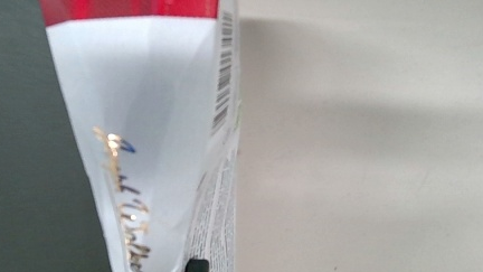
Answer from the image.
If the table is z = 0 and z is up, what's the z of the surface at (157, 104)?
6.7 inches
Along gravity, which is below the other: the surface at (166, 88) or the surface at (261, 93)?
The surface at (261, 93)
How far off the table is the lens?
10.4 inches
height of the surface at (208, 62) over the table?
6.6 inches
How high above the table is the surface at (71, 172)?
0.0 inches
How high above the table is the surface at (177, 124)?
6.6 inches
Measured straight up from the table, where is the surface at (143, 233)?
6.8 inches
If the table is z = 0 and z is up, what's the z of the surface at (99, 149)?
6.7 inches
